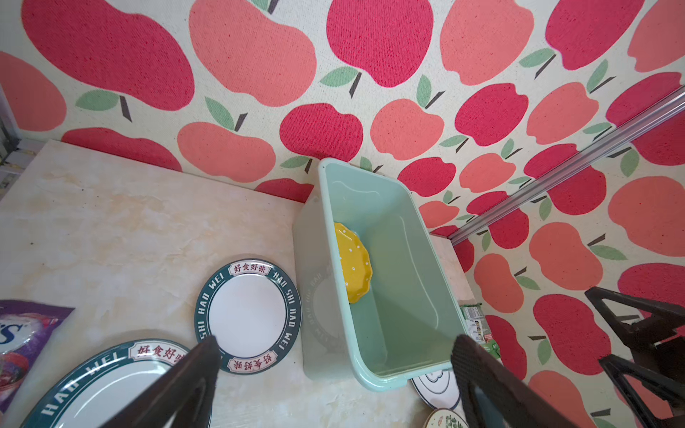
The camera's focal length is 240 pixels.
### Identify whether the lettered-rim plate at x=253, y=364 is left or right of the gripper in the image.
left

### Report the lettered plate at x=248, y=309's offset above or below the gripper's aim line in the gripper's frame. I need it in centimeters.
down by 25.6 centimeters

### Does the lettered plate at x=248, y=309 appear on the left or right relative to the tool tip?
left

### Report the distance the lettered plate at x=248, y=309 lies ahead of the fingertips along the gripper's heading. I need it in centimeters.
roughly 25.0 centimeters

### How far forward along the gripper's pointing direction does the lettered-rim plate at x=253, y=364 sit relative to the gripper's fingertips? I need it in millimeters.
roughly 179 millimeters

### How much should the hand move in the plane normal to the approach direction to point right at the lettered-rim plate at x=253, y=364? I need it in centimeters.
left by 13.1 centimeters, then down by 29.2 centimeters

